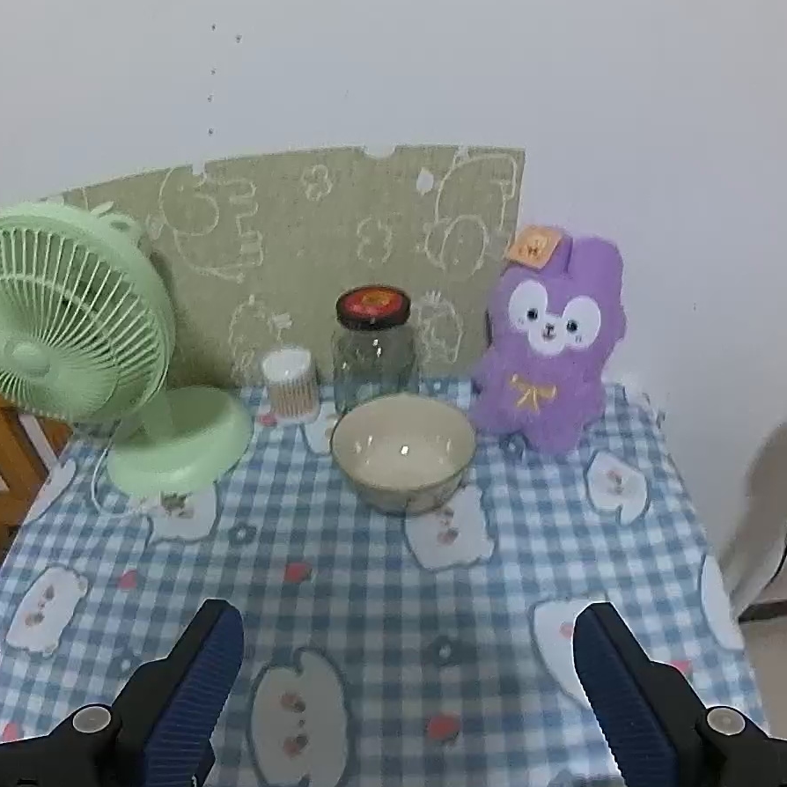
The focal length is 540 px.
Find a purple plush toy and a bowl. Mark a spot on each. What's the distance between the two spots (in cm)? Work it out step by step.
Purple plush toy: pixel (555, 319), depth ≈ 48.4 cm
Bowl: pixel (403, 450), depth ≈ 51.2 cm
Difference in the image plane ≈ 18.8 cm
Depth difference = 51.2 − 48.4 = 2.8 cm
Straight-line distance = √(difference in the image plane² + depth difference²) = √(18.8² + 2.8²) = 19.0 cm
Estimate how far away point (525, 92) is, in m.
0.406
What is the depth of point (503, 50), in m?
0.378
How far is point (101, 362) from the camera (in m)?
0.355
